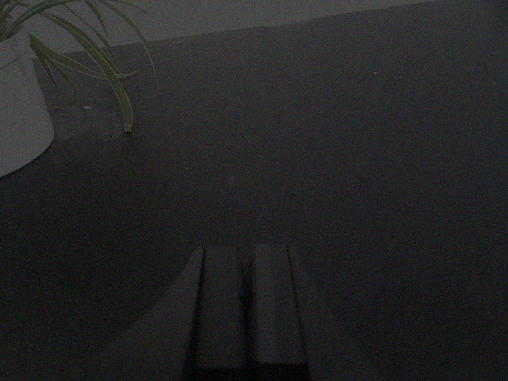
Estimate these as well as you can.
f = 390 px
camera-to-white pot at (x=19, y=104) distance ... 420 mm
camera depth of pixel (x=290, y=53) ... 621 mm
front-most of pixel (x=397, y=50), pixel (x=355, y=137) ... pixel (x=355, y=137)
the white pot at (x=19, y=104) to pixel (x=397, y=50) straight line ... 492 mm
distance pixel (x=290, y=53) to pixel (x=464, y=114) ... 294 mm
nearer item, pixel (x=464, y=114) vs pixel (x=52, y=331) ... pixel (x=52, y=331)
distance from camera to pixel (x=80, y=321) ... 264 mm
